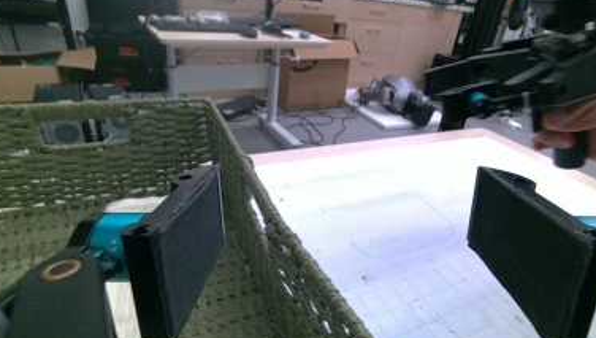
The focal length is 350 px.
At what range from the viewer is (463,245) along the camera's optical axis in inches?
15.70

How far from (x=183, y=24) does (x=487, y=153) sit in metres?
1.39

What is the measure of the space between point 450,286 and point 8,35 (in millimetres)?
3262

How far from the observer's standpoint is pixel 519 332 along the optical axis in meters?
0.30

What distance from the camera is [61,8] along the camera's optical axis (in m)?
2.33

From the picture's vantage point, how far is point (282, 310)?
0.808ft

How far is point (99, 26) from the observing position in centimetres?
250.5

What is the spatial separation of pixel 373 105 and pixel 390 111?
0.16 metres

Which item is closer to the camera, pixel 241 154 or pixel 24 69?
pixel 241 154

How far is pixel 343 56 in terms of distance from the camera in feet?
8.21

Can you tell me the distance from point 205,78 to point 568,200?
1.75 metres

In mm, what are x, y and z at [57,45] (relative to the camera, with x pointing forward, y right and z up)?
(2618, -1781, 920)

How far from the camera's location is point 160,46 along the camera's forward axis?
257.5 centimetres

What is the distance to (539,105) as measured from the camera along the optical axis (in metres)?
0.22

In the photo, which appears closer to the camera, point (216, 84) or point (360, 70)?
point (216, 84)

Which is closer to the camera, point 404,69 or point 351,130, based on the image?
point 351,130

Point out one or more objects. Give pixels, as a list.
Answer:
- basket (95,138)

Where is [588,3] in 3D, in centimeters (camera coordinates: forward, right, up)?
(22.3, 19.7, 11.2)
